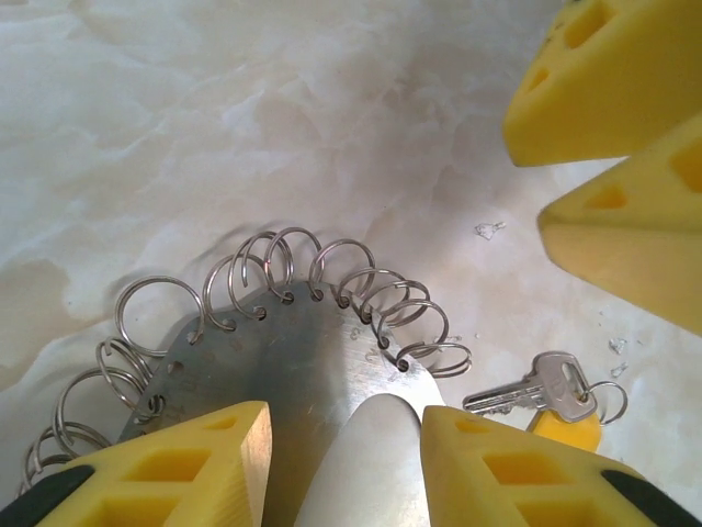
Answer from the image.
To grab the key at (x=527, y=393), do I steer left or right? Right
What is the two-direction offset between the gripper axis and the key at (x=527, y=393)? 65 mm to the right and 37 mm down
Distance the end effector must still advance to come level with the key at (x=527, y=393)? Approximately 50 mm
